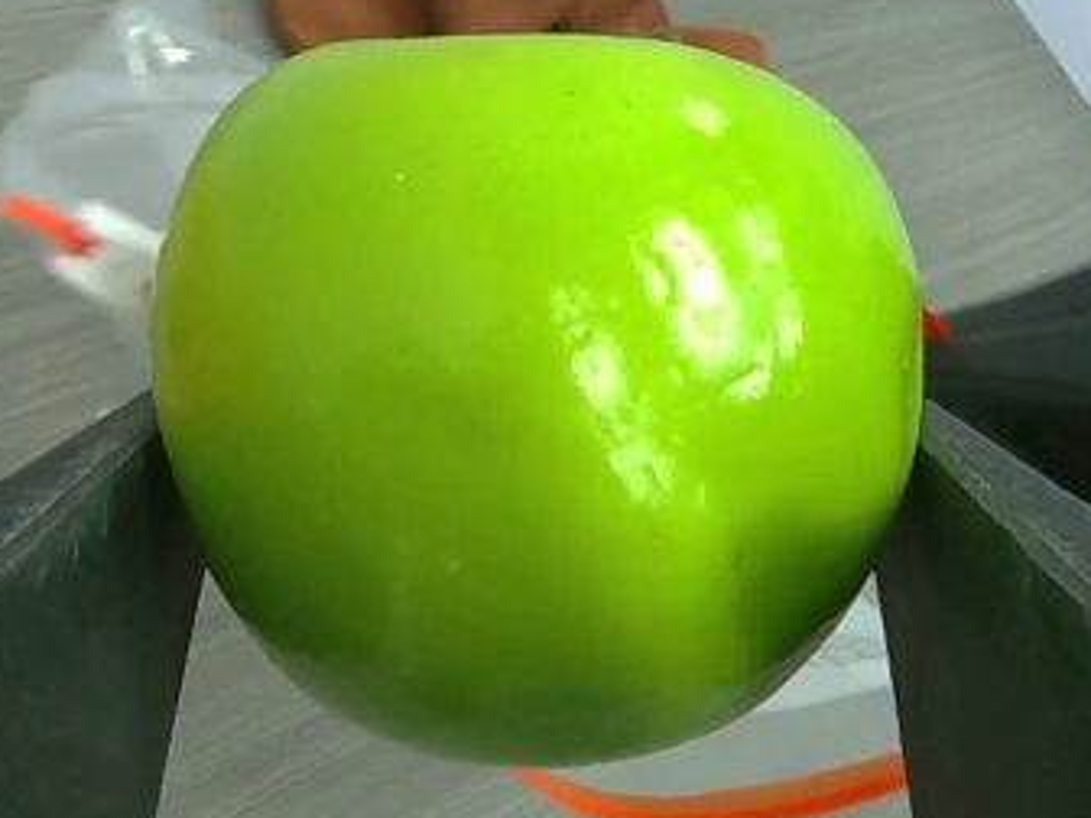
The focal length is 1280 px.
Q1. How wide does the hand have to open to take the green apple, in mm? No need to be exact. Tell me briefly.
A1. About 68 mm, judging by the image.

Q2. What's the depth of the green apple in this frame, in mm? No need to be exact. Tell me briefly.
A2. Approximately 97 mm.

